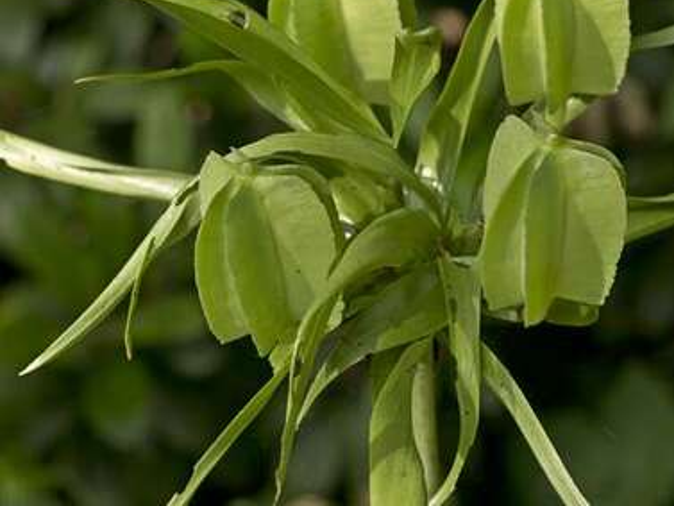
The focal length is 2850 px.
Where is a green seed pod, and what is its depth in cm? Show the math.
Position in the image: (549, 227)
Edge pixels: (537, 133), (556, 322)
Size in the image = √((556 - 537)² + (322 - 133)²) = 190 px
Actual size ≈ 3.0 cm
Depth = focal length × actual size / size in the image = 2850 × 3.0 / 190 = 45.0 cm
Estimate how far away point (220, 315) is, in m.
0.449
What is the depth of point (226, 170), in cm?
43.8
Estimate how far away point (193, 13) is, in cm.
45.5
